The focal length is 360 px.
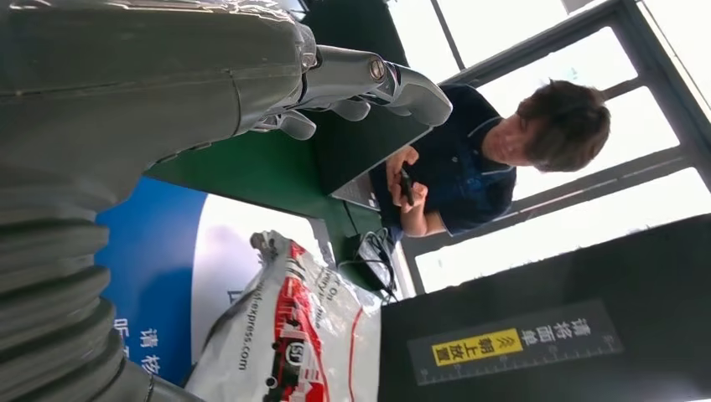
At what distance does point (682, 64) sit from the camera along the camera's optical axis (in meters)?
2.652

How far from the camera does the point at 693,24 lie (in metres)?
2.623

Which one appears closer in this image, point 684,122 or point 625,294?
point 625,294

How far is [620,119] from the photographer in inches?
115.21

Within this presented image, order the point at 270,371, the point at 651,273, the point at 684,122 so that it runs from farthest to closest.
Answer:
1. the point at 684,122
2. the point at 651,273
3. the point at 270,371

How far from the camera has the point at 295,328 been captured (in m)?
0.270

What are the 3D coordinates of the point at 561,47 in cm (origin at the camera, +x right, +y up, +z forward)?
(168.4, 130.1, 296.2)

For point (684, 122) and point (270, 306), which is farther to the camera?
point (684, 122)

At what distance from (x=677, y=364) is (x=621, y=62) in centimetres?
336.7

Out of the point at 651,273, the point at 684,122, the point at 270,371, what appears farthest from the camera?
the point at 684,122

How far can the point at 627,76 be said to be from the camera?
2.846 meters

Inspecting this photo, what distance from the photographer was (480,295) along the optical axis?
407 mm

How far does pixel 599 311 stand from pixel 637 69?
3.358 m

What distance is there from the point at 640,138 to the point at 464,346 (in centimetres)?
336.7

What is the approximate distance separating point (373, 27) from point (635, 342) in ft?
1.748

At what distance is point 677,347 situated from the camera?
0.319 metres

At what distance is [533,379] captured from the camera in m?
0.368

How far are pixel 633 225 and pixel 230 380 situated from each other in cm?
350.7

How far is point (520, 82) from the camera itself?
3.092m

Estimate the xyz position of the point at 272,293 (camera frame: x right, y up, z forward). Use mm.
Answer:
(-66, -69, 280)

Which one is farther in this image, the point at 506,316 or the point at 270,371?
the point at 506,316

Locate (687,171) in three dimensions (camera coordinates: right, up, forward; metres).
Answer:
(2.599, 0.261, 2.821)

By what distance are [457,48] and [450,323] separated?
320.5cm
